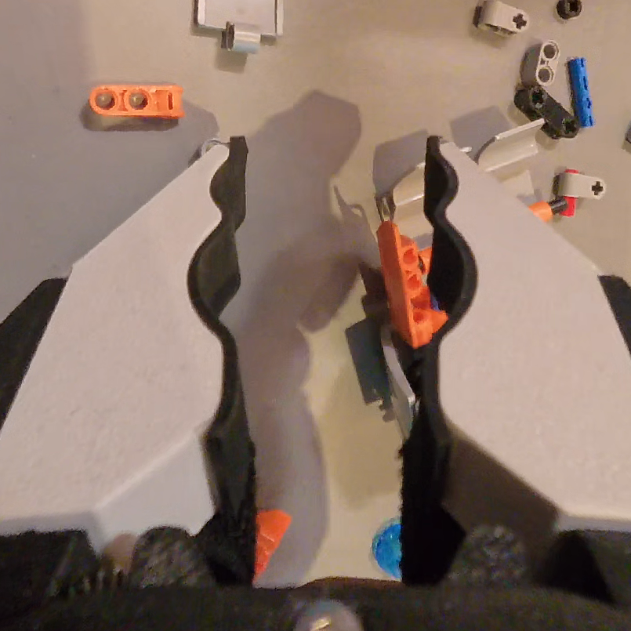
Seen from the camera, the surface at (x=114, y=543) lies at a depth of 70 mm.
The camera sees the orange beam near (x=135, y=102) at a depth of 160 mm.
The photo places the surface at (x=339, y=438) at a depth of 202 mm.
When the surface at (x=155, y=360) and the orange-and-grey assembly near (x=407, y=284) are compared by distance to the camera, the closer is the surface at (x=155, y=360).
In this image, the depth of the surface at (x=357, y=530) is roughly 211 mm.
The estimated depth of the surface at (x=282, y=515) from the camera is 197 mm.
